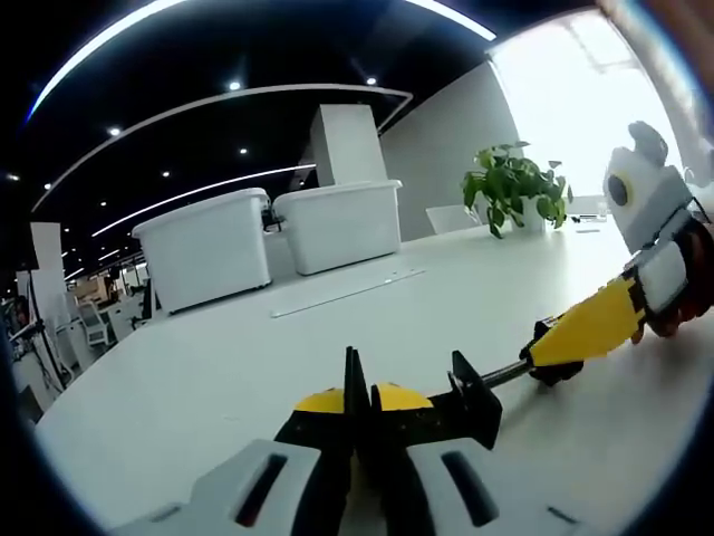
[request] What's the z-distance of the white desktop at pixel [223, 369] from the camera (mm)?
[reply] roughly 201mm
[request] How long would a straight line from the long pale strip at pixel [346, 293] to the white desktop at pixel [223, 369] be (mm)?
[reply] roughly 249mm
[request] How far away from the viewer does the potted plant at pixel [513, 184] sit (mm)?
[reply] roughly 582mm
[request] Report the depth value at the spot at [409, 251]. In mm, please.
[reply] roughly 739mm
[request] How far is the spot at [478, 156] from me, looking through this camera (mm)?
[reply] roughly 691mm
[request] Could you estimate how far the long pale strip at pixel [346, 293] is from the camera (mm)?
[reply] roughly 411mm
